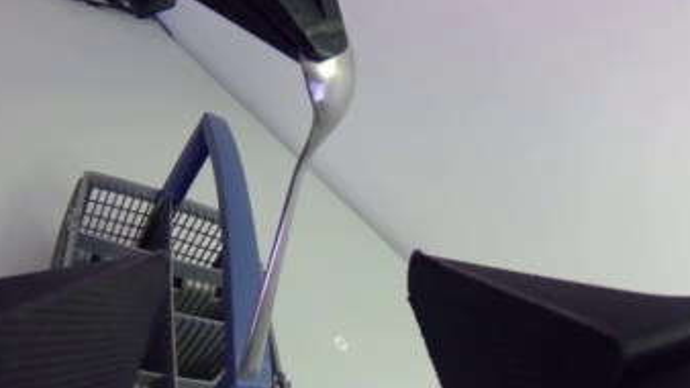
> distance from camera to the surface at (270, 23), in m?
0.130 m
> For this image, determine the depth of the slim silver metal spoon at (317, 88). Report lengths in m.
0.134 m
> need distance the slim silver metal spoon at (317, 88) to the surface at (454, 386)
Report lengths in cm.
8.9 cm
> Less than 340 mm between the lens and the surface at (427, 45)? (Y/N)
N
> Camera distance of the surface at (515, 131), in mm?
664 mm
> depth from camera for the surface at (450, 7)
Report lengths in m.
0.668 m
